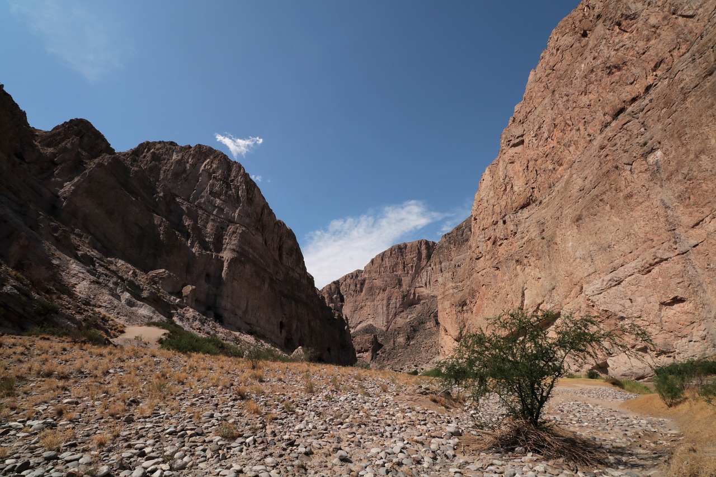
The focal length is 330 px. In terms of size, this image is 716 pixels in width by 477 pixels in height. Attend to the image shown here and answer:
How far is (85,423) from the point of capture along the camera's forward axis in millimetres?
6734

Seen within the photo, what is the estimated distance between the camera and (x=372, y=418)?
888 cm

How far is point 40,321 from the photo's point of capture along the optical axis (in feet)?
53.3

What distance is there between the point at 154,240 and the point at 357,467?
41284mm

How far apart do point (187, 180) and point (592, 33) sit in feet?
181

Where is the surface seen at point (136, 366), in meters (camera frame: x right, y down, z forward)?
(-8.04, 4.64, 12.04)

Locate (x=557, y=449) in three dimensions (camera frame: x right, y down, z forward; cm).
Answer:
(386, 408, 641)

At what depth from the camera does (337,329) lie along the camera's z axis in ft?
249

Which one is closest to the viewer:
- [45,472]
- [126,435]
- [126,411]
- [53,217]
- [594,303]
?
[45,472]

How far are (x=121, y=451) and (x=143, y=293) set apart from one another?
2837cm

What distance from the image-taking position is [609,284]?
68.4 ft

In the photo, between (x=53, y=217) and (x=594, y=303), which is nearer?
(x=594, y=303)

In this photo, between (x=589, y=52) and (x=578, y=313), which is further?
(x=589, y=52)

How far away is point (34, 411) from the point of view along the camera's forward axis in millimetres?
6957

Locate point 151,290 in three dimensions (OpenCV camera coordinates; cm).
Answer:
(-1906, 481, 3070)

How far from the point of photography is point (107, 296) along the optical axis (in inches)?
976

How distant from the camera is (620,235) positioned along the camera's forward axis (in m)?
20.8

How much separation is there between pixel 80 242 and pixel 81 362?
25.3 metres

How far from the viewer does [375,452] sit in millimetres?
6496

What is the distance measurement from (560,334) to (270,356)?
69.9 feet

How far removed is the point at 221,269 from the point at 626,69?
154ft

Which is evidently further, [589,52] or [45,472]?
[589,52]

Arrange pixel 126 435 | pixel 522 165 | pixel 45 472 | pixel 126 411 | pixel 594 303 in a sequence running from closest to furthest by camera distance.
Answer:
pixel 45 472 → pixel 126 435 → pixel 126 411 → pixel 594 303 → pixel 522 165
